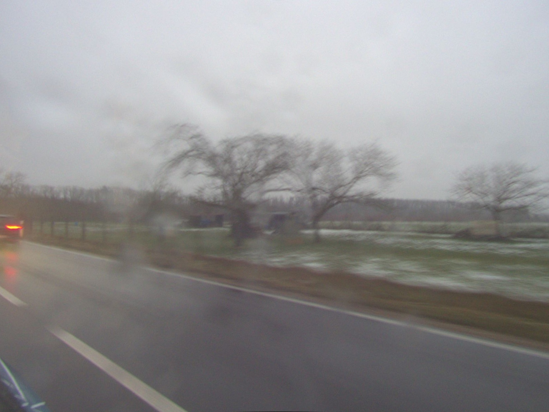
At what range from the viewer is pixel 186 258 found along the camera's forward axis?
15.2 m

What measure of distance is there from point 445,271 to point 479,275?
4.19 feet

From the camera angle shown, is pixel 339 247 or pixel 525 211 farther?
pixel 525 211

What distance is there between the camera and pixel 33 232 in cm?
1416

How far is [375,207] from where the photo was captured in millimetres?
28732

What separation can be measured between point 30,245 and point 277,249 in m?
13.7

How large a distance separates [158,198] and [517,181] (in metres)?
64.5

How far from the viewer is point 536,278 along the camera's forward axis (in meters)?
12.2

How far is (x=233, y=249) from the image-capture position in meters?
21.9

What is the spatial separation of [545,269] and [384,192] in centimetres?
1405

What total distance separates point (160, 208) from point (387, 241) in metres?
55.9

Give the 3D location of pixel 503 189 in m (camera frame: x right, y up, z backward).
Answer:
(23.60, 1.67, -34.79)

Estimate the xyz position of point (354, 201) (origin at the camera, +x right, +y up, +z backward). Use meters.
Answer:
(7.07, 0.43, -30.06)

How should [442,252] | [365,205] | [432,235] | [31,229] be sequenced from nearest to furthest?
1. [31,229]
2. [442,252]
3. [365,205]
4. [432,235]

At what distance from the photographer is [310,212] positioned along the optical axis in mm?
30839

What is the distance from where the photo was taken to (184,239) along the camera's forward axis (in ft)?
110

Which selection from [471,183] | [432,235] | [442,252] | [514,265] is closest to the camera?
[514,265]

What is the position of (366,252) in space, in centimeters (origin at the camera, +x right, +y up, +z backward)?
(607, -297, -2233)

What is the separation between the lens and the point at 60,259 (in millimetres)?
11509

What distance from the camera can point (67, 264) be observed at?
33.7ft

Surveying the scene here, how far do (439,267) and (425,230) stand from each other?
108ft

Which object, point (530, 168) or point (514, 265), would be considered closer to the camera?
point (514, 265)
